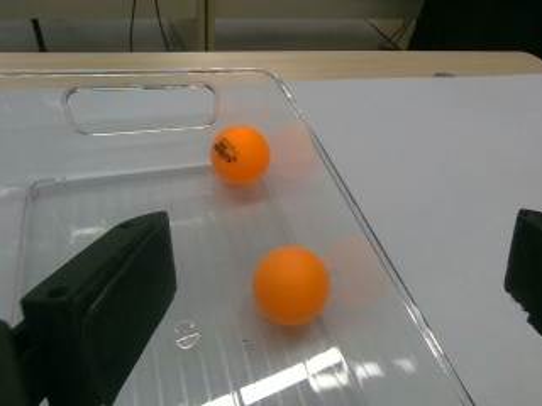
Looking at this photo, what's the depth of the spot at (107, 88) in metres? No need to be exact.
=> 0.21m
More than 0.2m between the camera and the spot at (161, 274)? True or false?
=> false
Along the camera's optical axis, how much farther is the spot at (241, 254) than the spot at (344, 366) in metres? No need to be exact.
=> 0.04m
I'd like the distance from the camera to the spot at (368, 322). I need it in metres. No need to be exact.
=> 0.21m
